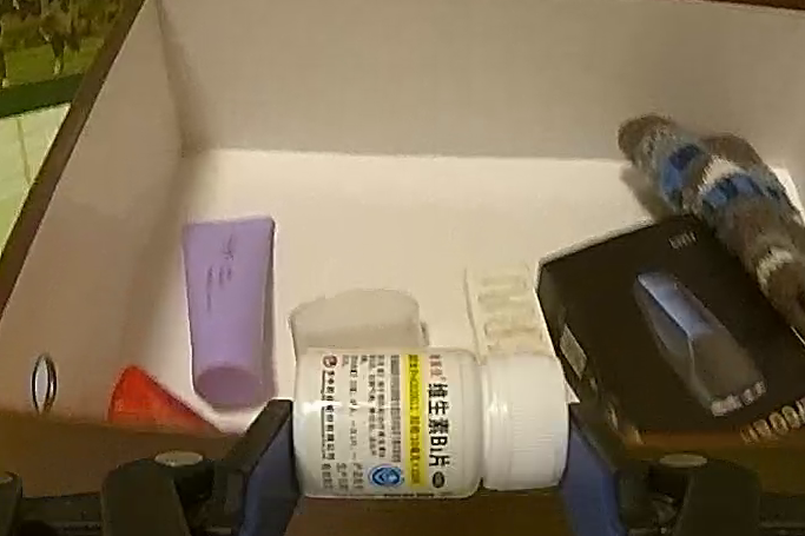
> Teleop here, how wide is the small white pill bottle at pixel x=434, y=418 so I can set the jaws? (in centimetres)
2.5 cm
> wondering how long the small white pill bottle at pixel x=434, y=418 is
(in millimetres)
45 mm
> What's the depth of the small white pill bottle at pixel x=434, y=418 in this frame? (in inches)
5.6 in
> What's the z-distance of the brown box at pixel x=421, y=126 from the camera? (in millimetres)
454 mm
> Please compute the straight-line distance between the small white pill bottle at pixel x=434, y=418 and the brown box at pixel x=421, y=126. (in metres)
0.322 m
